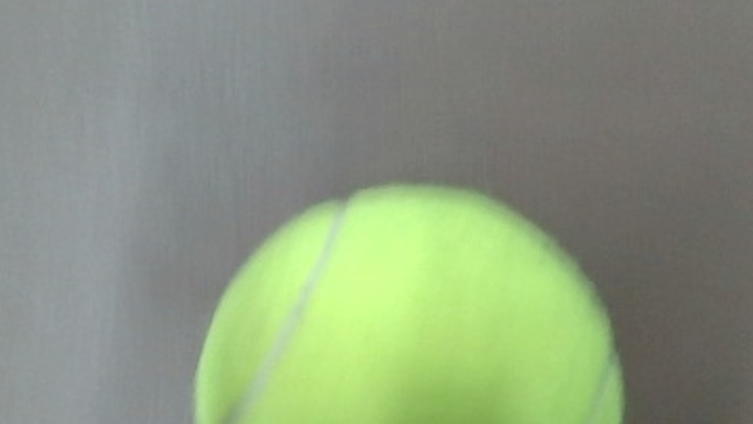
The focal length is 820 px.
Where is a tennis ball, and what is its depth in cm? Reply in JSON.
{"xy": [410, 380], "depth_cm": 10.8}
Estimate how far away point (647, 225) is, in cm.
16.0
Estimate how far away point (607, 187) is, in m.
0.159
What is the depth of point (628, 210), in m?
0.159
